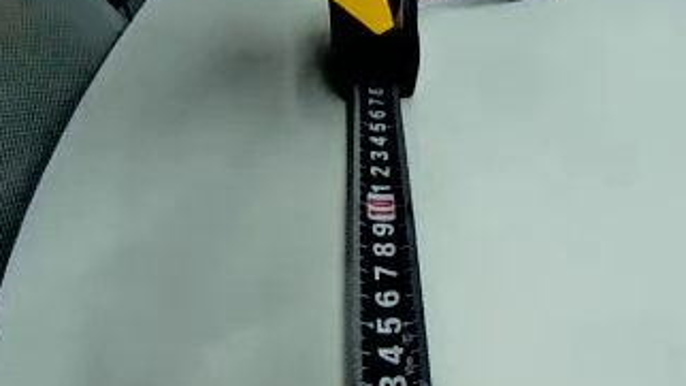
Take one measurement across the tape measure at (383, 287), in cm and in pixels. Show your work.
Real span: about 2.4 cm
Edge pixels: (347, 292), (419, 284)
Apparent span = sqrt((419 - 347)^2 + (292 - 284)^2) = 72 px
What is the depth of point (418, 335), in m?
0.137
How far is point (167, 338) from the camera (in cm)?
15.0
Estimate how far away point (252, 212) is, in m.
0.188
